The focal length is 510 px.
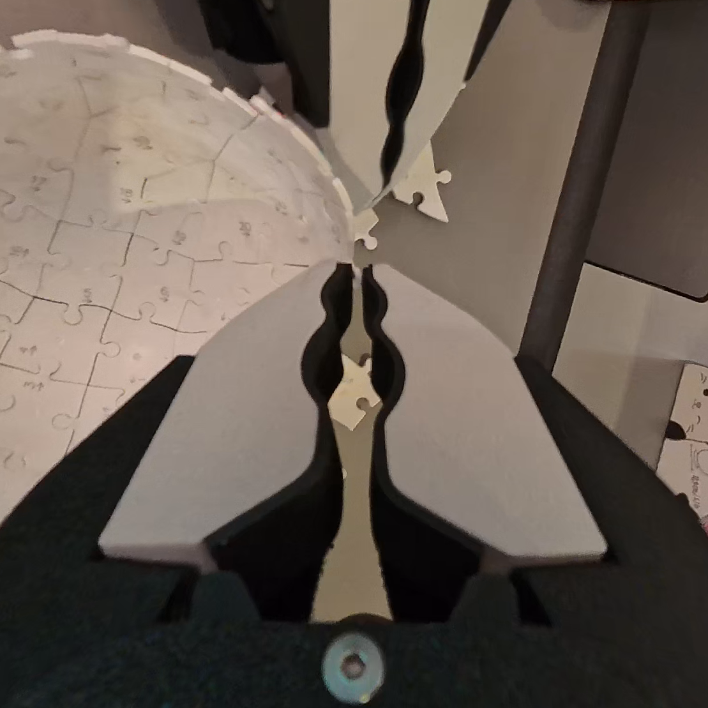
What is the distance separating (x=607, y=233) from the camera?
0.26m

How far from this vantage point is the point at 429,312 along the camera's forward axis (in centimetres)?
10.6

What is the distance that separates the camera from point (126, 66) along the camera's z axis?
4.57 inches

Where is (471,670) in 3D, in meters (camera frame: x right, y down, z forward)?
(0.011, 0.030, 0.052)

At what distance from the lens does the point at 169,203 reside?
16.2 cm

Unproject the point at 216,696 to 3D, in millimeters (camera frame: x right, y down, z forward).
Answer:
(-13, 31, 50)

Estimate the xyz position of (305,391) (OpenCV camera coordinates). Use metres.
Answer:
(-0.008, 0.006, 0.087)

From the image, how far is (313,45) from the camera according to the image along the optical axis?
0.12 meters

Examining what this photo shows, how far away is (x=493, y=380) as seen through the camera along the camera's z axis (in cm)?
9.0

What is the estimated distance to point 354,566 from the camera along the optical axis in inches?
9.70

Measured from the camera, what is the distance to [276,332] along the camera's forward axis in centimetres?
10.0

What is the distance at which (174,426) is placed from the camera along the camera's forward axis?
8.1 centimetres
